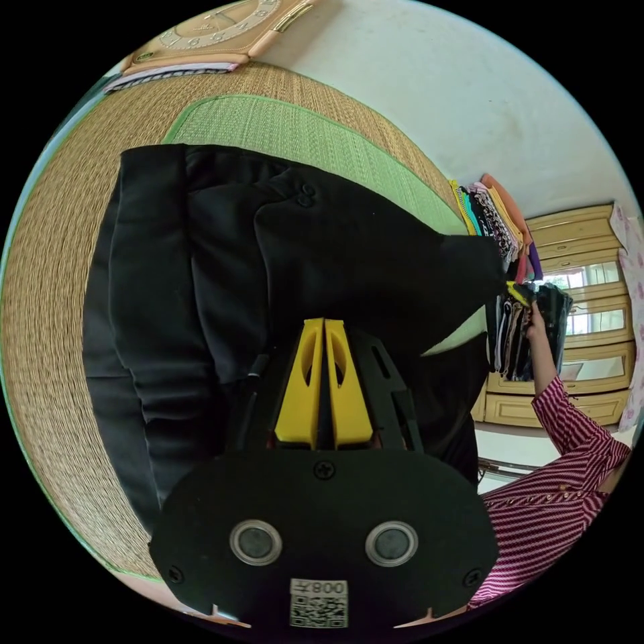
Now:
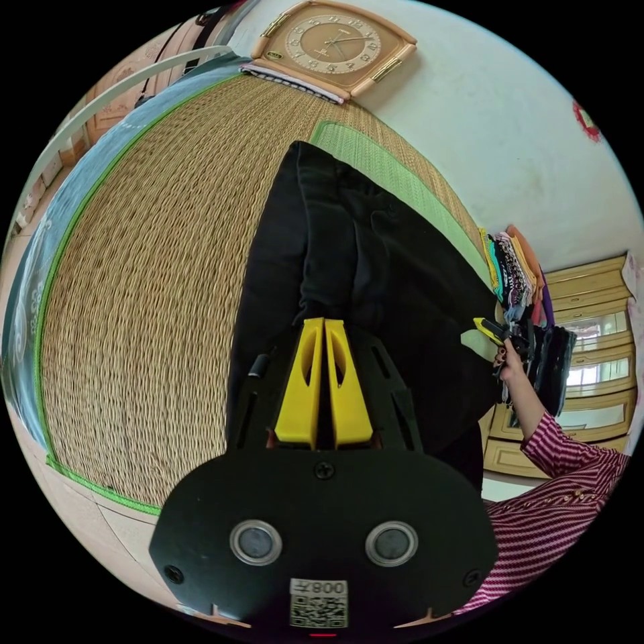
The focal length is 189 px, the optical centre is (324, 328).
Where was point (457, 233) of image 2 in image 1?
[425, 197]
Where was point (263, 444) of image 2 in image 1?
on the gripper
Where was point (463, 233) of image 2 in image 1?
[432, 193]
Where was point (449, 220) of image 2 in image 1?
[413, 182]
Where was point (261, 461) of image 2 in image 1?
on the gripper
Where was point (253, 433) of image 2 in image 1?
on the gripper
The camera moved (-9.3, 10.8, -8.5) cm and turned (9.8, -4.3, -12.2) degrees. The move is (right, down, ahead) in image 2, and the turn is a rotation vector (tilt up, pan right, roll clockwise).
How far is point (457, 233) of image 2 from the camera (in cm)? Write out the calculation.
In image 1: (425, 197)
Lens distortion: too large to triangulate
Depth ~ 48.5 cm
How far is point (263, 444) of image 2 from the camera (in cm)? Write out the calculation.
In image 1: it moves with the camera, so can't triangulate
Depth ~ 5.7 cm
